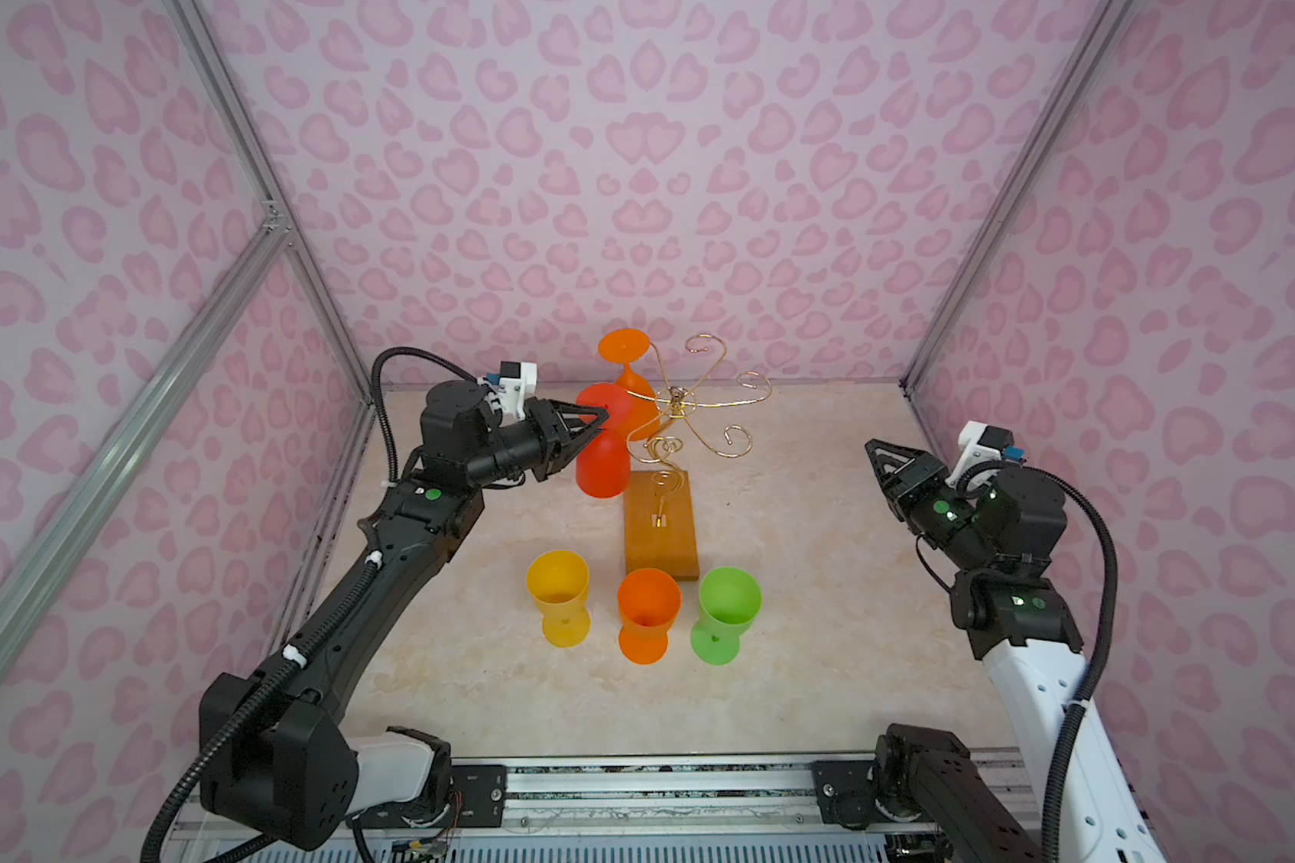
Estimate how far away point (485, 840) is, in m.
0.728
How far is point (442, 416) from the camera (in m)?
0.556
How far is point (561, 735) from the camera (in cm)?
80.3
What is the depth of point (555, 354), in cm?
119.9
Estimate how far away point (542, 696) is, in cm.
83.5
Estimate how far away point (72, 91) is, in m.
0.606
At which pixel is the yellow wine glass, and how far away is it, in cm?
(559, 580), 83.3 cm
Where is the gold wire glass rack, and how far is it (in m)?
(679, 401), 0.765 m
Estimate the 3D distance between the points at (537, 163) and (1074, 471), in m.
0.944
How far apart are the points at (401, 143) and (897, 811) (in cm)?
115.5
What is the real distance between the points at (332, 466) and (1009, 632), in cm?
111.9
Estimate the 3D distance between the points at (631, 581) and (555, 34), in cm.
75.3
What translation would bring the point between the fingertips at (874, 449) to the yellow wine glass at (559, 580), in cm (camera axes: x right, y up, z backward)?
-41.2, -19.4, -10.1
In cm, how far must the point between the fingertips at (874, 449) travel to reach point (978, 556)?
18.9
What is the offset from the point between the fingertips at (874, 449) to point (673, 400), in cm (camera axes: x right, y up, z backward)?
-25.4, 6.3, -3.3
